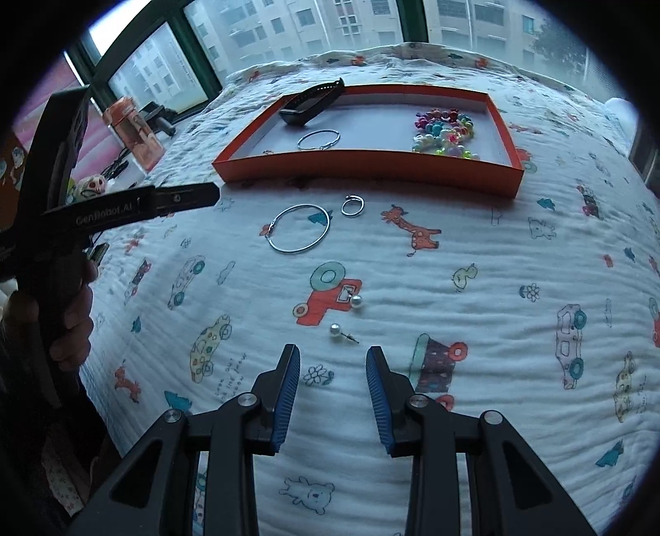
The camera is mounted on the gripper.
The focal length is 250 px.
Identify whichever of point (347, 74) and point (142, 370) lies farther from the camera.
point (347, 74)
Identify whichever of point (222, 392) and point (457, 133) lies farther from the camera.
point (457, 133)
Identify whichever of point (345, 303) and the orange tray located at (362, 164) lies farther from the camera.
orange tray located at (362, 164)
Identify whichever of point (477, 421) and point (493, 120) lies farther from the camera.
point (493, 120)
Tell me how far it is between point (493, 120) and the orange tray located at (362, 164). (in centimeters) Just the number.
18.7
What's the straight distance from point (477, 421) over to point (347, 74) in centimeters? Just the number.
56.0
